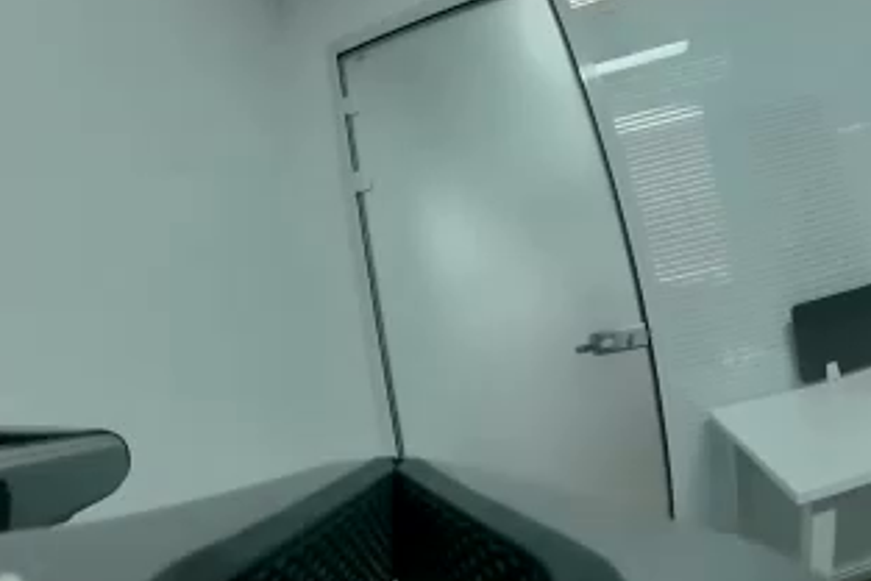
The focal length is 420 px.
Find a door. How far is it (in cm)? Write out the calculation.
Pixel: (507, 254)
Edges: (369, 278), (624, 234)
Size in pixels = √((624 − 369)² + (278 − 234)²) = 259 px
Real size ≈ 84.1 cm
Depth = focal length × real size / size in pixels = 420 × 84.1 / 259 = 136.4 cm
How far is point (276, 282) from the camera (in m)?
1.399
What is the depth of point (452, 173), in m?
1.388
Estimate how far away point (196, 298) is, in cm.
108.3
